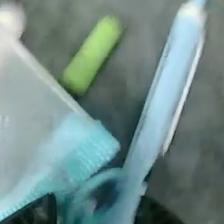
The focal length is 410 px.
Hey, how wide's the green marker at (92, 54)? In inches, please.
About 0.4 inches
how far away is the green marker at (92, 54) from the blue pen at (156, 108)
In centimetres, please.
About 3.0 centimetres
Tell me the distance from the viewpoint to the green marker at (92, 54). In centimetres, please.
About 14.3 centimetres
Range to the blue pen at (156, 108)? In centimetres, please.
About 14.7 centimetres
